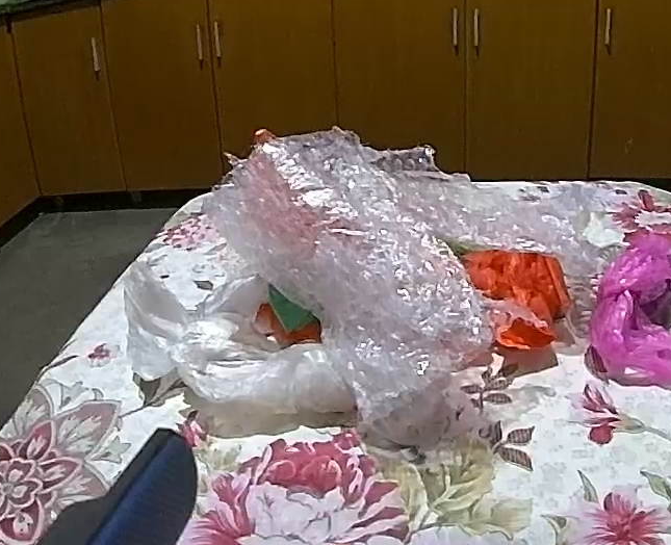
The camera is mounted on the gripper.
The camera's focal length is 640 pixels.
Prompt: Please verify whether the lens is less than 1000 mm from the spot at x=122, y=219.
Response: No.

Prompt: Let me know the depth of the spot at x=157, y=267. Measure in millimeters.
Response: 594 mm.

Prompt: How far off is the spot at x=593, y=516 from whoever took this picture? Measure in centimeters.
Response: 28.7 cm.

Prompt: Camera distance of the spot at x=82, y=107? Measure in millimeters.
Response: 1979 mm.

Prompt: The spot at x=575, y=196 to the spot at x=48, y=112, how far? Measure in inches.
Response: 75.7 in.

